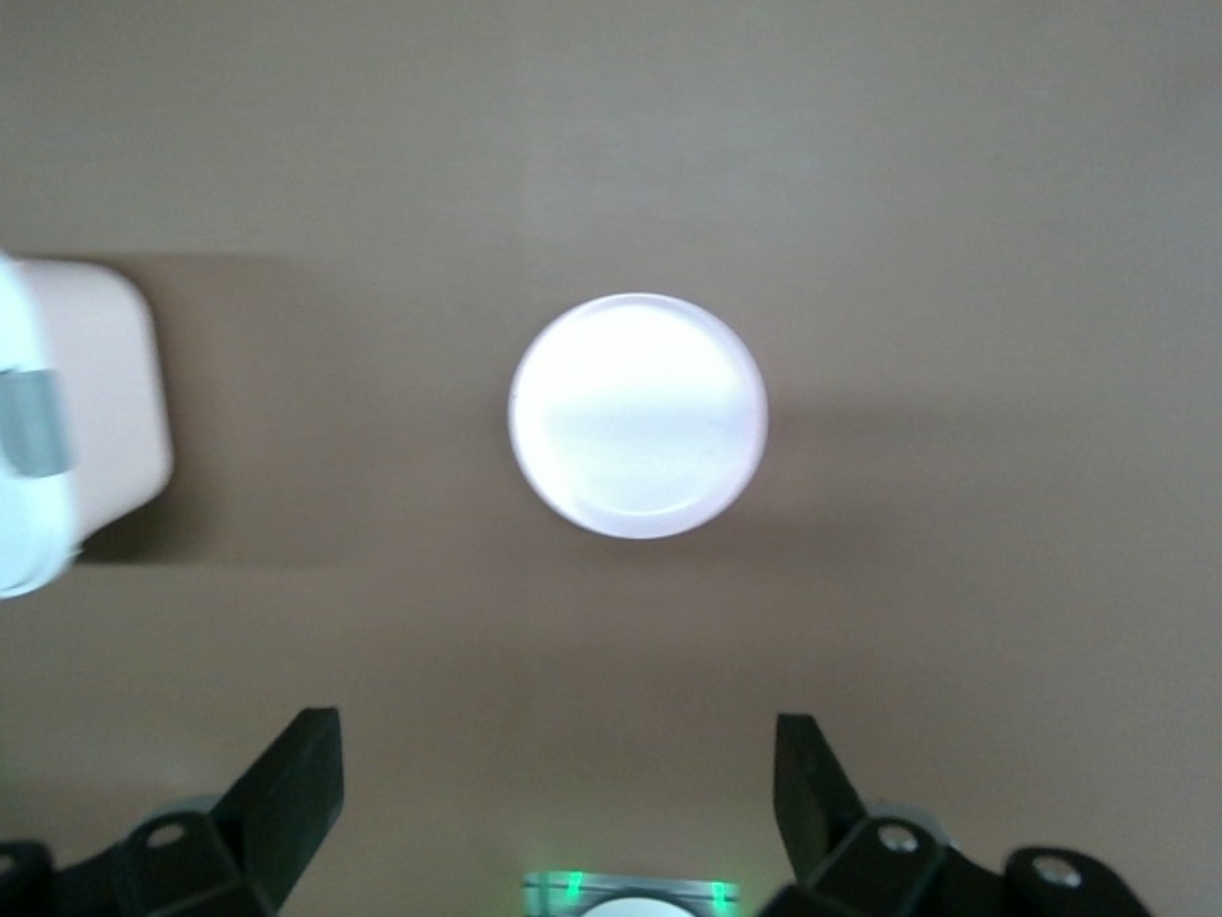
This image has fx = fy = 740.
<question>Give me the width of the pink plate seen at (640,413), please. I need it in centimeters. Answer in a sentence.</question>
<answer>The real-world width of the pink plate seen at (640,413) is close to 19.2 cm.</answer>
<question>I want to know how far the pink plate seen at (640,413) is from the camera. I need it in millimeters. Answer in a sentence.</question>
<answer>In this image, the depth of the pink plate seen at (640,413) is roughly 562 mm.</answer>
